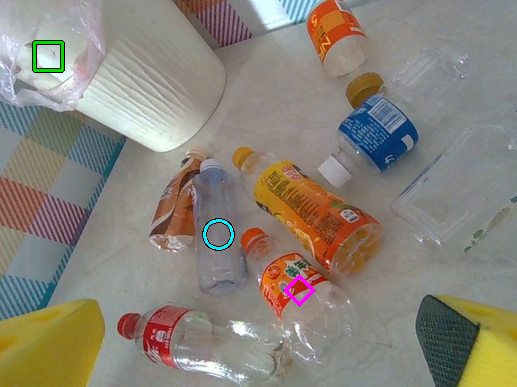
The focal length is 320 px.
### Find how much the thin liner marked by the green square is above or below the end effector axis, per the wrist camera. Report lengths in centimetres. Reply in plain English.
About 5.5 cm up.

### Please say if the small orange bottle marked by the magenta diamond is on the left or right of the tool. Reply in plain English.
I'm going with right.

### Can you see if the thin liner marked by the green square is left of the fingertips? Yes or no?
Yes.

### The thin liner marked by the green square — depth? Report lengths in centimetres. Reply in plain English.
Depth: 36.1 cm.

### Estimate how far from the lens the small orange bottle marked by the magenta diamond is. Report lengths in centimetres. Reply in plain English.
It's 26.9 cm away.

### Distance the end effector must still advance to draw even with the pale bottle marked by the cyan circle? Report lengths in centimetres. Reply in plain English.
Around 24.2 cm to go.

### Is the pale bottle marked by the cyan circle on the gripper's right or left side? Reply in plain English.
Should be left.

